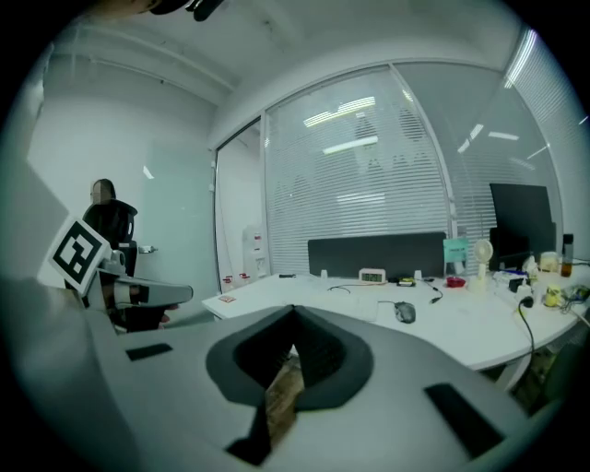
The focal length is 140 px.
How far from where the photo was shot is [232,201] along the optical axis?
217.1 cm

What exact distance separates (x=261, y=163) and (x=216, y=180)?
896 mm

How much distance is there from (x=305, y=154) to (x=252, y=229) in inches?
63.52

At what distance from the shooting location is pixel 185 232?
1365 mm

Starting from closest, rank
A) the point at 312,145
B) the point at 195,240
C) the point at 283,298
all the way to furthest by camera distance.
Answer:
1. the point at 283,298
2. the point at 312,145
3. the point at 195,240

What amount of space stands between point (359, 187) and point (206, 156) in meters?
1.944

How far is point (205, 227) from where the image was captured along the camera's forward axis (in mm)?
1533

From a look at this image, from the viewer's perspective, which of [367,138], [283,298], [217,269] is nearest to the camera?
[283,298]

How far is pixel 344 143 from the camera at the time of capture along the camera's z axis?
81.8 centimetres

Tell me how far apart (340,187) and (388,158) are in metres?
0.358

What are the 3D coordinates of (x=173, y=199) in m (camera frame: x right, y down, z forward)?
(-1.408, -0.440, 1.260)

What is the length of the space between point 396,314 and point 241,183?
270.2 cm

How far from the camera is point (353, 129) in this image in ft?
2.551

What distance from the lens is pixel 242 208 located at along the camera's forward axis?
235.7 cm

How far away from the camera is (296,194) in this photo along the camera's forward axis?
3.295 feet

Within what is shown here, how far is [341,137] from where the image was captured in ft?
2.702

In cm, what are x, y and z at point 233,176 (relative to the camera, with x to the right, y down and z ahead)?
(-110.0, -107.9, 220.4)

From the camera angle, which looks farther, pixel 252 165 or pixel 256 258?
pixel 252 165

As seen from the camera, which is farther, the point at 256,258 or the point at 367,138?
the point at 256,258

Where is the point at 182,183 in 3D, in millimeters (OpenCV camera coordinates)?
(-1359, -648, 1331)

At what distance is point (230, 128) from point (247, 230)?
1.540 m

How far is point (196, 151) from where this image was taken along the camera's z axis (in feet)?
4.697

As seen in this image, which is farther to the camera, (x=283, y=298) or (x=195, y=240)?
(x=195, y=240)
